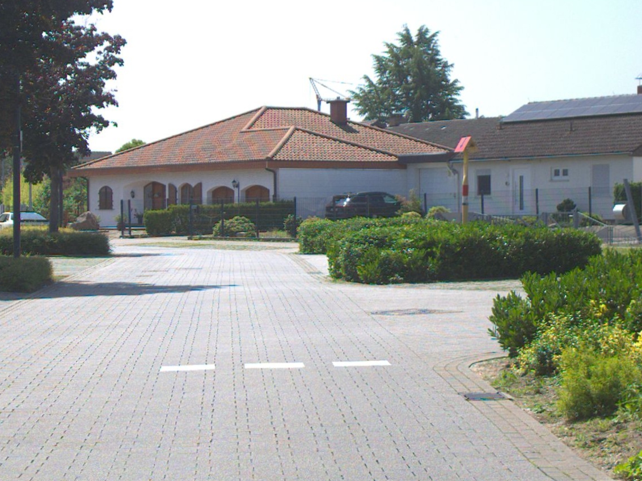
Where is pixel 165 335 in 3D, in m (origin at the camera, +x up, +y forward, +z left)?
(-1.02, 20.90, 1.68)

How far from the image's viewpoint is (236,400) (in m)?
14.3

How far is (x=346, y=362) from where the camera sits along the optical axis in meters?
17.3

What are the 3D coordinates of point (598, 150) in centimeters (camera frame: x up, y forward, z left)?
(365, 7951, -1126)

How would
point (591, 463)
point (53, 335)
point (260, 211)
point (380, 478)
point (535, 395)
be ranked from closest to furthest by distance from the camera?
point (380, 478)
point (591, 463)
point (535, 395)
point (53, 335)
point (260, 211)

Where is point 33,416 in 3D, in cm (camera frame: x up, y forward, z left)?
(-124, 1377, 205)

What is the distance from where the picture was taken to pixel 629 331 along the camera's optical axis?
14559mm

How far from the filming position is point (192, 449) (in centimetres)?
1190

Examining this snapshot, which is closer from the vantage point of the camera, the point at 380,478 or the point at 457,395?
the point at 380,478

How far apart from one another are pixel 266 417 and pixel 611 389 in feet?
7.68

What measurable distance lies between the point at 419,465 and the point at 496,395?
346 cm

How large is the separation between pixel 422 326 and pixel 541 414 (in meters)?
8.09

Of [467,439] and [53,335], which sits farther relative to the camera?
[53,335]

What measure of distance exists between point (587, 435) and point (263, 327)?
32.6 feet

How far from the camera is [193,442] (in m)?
12.1

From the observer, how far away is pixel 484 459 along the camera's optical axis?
11491mm

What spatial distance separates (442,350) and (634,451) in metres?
6.91

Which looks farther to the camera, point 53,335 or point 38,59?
point 38,59

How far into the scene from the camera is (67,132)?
195 feet

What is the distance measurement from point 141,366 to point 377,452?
594cm

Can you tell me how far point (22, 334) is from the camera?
868 inches

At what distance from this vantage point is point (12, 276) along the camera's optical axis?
110ft

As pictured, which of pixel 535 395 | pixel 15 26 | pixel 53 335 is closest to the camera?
pixel 535 395
